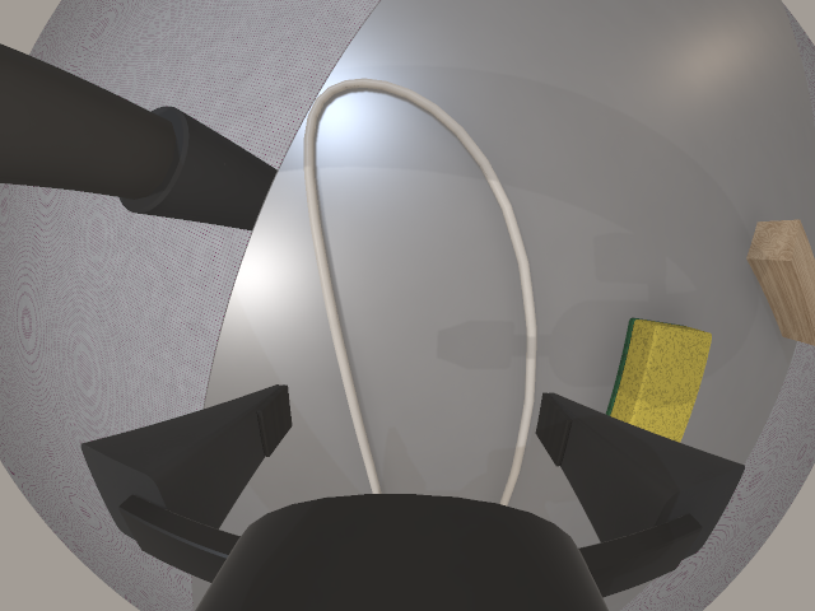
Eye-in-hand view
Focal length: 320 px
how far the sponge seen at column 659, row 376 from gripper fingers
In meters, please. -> 0.18 meters
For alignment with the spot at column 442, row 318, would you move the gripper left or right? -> right
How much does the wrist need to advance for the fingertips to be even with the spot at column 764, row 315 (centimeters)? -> 10 centimeters
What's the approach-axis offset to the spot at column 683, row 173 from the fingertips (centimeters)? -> 10 centimeters
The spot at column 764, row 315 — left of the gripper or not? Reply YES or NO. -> NO
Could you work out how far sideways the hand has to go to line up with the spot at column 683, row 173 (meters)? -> right by 0.22 meters
